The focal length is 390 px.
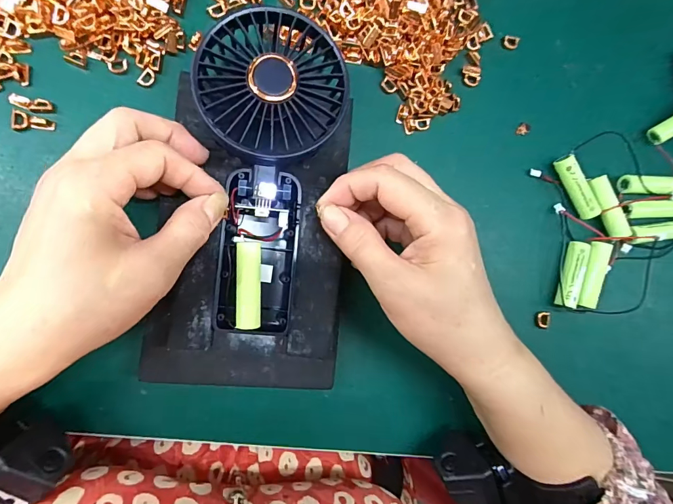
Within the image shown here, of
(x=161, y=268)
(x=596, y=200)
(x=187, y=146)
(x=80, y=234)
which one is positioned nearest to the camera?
(x=80, y=234)

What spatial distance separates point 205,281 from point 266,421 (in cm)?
11.2

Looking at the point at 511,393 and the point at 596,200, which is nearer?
the point at 511,393

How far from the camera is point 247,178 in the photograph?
0.740 ft

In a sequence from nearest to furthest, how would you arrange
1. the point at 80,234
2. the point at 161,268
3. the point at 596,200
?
the point at 80,234 < the point at 161,268 < the point at 596,200

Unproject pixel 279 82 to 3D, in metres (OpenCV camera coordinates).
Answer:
(-0.032, -0.094, 0.210)

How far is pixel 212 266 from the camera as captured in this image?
0.22 meters

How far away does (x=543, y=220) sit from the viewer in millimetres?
315

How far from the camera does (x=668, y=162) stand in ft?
1.08

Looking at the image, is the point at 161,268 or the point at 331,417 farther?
the point at 331,417

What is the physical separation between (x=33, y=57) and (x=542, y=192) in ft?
1.21

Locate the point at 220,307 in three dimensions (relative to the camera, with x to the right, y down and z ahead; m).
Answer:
(-0.068, 0.032, 0.221)

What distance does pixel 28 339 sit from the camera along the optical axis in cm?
15.0

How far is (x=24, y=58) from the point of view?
0.23 m

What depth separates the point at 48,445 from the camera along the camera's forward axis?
18.3cm

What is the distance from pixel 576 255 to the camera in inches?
12.21

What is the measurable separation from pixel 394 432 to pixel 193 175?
0.22 m

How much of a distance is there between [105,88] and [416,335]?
24.6cm

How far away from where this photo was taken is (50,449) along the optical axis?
0.18 meters

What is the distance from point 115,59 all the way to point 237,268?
16.0 cm

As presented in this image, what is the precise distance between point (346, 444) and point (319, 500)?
4.6 centimetres

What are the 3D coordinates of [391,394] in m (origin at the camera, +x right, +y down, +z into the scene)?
(0.039, 0.102, 0.287)
